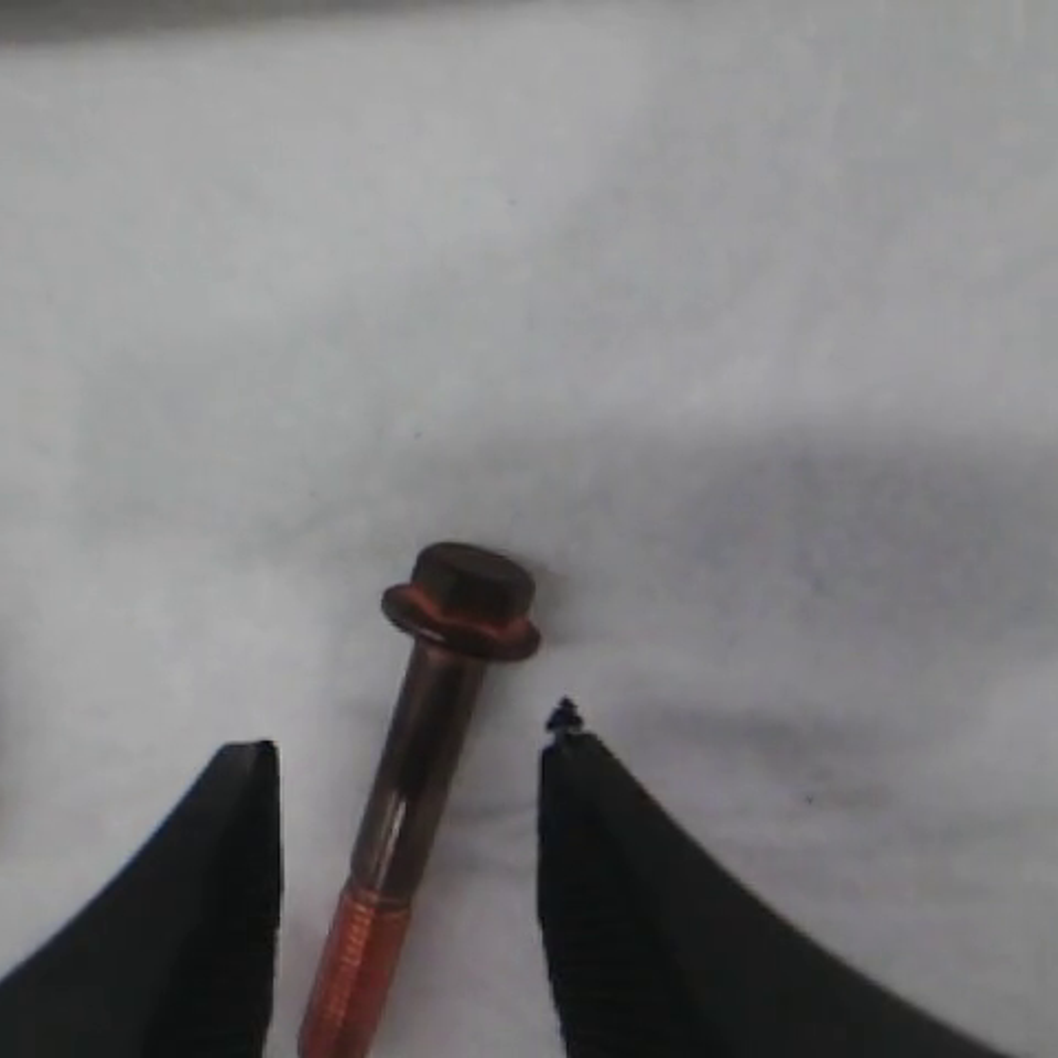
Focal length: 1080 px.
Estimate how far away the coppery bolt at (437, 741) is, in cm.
14.9
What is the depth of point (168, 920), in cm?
8.2
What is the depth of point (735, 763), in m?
0.151
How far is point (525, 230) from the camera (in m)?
0.149
